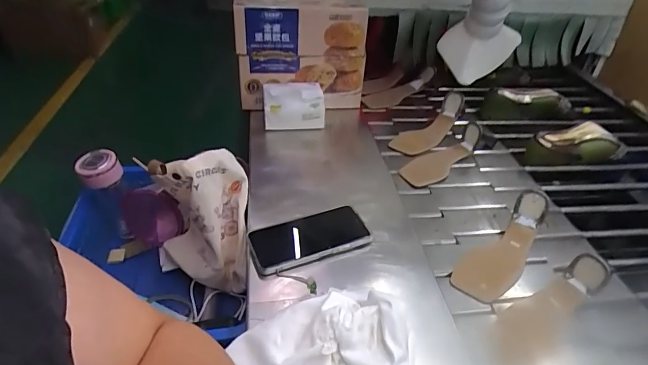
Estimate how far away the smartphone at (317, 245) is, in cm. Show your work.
Edge pixels: (251, 257), (364, 222)
Actual size parallel to the image plane ≈ 16.8 cm
Size in pixels = √((364 − 251)² + (257 − 222)²) = 118 px
Focal length ≈ 410 px
Depth = focal length × actual size / size in pixels = 410 × 16.8 / 118 = 58.4 cm
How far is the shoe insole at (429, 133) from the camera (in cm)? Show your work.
Edge pixels: (394, 150), (463, 95)
Actual size parallel to the image plane ≈ 19.8 cm
Size in pixels = √((463 − 394)² + (150 − 95)²) = 88 px
Depth = focal length × actual size / size in pixels = 410 × 19.8 / 88 = 92.2 cm
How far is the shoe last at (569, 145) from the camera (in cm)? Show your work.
Edge pixels: (524, 156), (626, 147)
Actual size parallel to the image plane ≈ 21.9 cm
Size in pixels = √((626 − 524)² + (156 − 147)²) = 102 px
Depth = focal length × actual size / size in pixels = 410 × 21.9 / 102 = 88.0 cm
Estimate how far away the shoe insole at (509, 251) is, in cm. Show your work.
Edge pixels: (548, 198), (460, 291)
Actual size parallel to the image plane ≈ 19.6 cm
Size in pixels = √((548 − 460)² + (291 − 198)²) = 128 px
Depth = focal length × actual size / size in pixels = 410 × 19.6 / 128 = 62.8 cm
